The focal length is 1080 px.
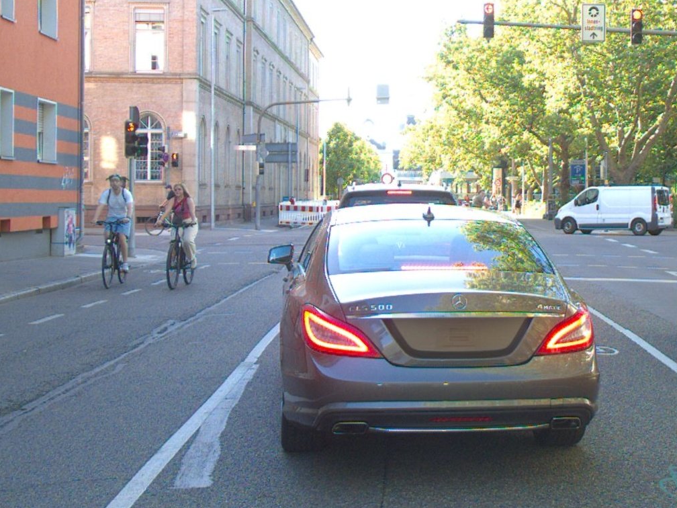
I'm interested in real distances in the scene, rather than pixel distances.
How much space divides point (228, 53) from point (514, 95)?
2064 cm

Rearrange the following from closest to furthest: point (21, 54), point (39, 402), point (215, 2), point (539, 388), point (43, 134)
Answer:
1. point (539, 388)
2. point (39, 402)
3. point (21, 54)
4. point (43, 134)
5. point (215, 2)

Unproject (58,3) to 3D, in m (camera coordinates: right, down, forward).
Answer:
(-6.56, -5.62, 25.91)

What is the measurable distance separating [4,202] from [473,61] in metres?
51.7

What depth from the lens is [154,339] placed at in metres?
12.2

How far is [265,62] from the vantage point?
2461 inches

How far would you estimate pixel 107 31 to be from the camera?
4472 cm

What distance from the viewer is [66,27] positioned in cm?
2646

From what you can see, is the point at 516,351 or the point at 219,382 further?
the point at 219,382

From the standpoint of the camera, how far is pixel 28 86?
78.8 ft

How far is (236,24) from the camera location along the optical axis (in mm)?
54075

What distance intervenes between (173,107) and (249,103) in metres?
12.5

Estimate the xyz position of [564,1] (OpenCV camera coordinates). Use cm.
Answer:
(1050, -1120, 4938)

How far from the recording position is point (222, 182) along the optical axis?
5064 centimetres

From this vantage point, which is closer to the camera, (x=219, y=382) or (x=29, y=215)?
(x=219, y=382)

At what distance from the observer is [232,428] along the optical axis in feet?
24.1

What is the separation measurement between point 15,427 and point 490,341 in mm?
3650

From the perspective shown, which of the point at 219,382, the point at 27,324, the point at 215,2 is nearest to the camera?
the point at 219,382

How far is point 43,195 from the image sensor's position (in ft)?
82.4

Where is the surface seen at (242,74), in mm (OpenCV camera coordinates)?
(-4926, -8785, 56125)

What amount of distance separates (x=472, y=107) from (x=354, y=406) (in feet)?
224

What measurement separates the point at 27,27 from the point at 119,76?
21.0 meters
